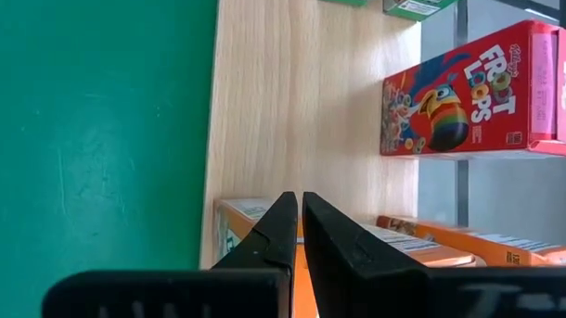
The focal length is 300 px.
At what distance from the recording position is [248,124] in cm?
23.1

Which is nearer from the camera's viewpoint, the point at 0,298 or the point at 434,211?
the point at 0,298

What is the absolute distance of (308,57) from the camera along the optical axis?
0.25 m

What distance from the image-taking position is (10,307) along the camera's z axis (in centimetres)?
21.0

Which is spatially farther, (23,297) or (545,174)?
(545,174)

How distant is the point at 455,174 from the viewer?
141.9cm

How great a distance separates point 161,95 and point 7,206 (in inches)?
5.31

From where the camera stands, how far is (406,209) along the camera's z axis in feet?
0.91

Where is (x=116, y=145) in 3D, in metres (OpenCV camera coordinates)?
(-0.132, -0.011, 0.236)

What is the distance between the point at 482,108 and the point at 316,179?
0.12 meters

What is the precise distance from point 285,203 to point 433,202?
1.46 meters

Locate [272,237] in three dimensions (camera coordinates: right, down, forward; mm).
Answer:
(-3, 19, 72)

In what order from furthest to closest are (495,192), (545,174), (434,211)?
(545,174) → (495,192) → (434,211)

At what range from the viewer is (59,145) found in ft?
0.73

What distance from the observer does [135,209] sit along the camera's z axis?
9.42 inches

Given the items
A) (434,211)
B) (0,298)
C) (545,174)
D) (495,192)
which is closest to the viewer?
(0,298)

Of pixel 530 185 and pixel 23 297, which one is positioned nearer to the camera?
pixel 23 297

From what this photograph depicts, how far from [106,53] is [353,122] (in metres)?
0.21

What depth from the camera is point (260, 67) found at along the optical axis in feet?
0.77

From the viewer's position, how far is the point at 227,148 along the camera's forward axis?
0.23 meters

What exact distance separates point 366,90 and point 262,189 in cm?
12.8

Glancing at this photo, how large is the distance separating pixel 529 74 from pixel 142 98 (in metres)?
0.26

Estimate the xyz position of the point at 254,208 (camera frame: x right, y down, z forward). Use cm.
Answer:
(-1.7, 3.0, 18.5)
